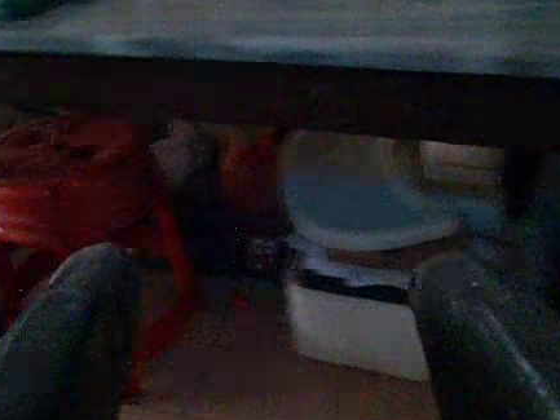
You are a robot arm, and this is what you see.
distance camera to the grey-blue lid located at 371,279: 86.4 cm
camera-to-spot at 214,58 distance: 46.5 cm
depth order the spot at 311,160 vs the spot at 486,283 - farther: the spot at 311,160
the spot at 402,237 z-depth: 88.6 cm
